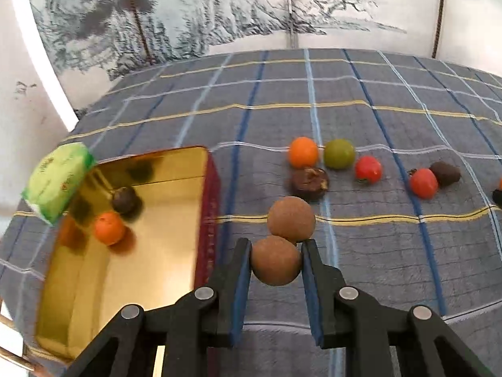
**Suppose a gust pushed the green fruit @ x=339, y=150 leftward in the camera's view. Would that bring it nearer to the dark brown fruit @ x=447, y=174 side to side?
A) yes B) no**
B

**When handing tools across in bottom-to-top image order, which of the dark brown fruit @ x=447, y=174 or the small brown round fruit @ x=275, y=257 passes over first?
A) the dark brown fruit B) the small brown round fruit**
B

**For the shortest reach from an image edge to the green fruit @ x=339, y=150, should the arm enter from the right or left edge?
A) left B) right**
B

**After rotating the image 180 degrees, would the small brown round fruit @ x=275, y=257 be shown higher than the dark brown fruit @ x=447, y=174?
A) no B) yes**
B

